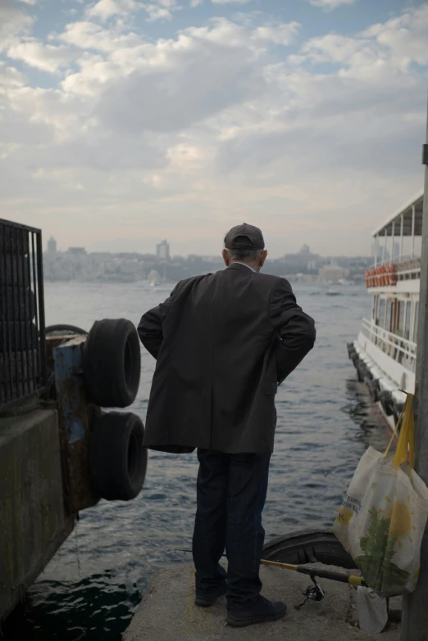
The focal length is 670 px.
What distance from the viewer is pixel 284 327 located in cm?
293

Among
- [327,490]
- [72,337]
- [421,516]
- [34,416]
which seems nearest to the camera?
[421,516]

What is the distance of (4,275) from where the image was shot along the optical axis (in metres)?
4.96

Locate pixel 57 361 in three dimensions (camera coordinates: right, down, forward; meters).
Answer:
(-1.31, 0.34, 5.61)

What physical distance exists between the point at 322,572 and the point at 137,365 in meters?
3.20

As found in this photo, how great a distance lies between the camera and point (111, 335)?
5.69 metres

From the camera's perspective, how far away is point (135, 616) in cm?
321

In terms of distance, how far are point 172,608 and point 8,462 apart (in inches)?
57.7

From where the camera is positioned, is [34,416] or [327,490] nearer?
[34,416]

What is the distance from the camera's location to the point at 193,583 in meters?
3.54

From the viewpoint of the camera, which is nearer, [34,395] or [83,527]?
[34,395]

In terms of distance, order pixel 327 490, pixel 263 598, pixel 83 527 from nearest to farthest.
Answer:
pixel 263 598, pixel 83 527, pixel 327 490

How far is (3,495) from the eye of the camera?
13.1ft

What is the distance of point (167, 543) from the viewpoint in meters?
7.55

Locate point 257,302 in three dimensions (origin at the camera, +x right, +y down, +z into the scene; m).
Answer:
(0.20, -0.08, 3.02)

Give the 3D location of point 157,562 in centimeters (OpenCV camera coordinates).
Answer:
(-58, 248, 684)

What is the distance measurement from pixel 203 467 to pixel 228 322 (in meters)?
0.70

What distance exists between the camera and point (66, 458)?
5391 mm

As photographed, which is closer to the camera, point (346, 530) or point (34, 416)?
point (346, 530)

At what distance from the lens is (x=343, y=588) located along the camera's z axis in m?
3.48

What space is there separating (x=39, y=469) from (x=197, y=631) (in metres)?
2.11

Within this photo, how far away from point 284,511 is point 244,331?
6.61m

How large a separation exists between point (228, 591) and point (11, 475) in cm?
171
